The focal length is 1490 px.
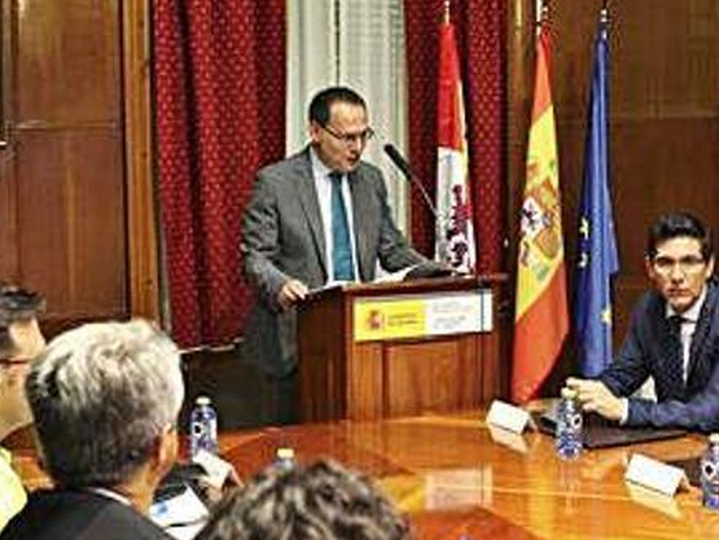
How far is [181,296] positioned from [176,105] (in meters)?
0.64

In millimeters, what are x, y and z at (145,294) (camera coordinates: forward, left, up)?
(5030, 718, -83)

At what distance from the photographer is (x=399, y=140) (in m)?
5.43

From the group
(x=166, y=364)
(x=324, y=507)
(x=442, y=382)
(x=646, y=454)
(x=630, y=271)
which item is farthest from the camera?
(x=630, y=271)

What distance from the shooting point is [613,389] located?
3.95 m

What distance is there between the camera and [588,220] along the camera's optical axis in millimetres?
5395

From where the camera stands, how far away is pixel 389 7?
5368mm

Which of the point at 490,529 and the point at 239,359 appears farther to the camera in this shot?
the point at 239,359

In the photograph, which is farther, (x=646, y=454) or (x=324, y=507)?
(x=646, y=454)

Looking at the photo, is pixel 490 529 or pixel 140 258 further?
pixel 140 258

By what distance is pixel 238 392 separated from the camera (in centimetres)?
520

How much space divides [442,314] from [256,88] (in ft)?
5.03

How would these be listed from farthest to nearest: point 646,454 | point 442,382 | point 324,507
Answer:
point 442,382 > point 646,454 > point 324,507

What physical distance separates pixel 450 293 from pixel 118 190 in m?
1.53

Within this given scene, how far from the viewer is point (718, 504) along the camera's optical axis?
2837 millimetres

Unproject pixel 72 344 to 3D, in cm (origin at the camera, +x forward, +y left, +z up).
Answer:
(200, 38, -10)

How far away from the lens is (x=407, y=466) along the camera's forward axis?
324 cm

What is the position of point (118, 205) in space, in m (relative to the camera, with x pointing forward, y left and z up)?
(4.99, 0.80, 0.22)

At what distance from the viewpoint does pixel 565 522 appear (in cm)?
277

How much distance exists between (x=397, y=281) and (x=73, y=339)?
1.95 metres

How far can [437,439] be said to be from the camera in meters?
3.49

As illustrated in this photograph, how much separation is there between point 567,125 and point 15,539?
4.05m

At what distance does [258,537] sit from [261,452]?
7.15 ft
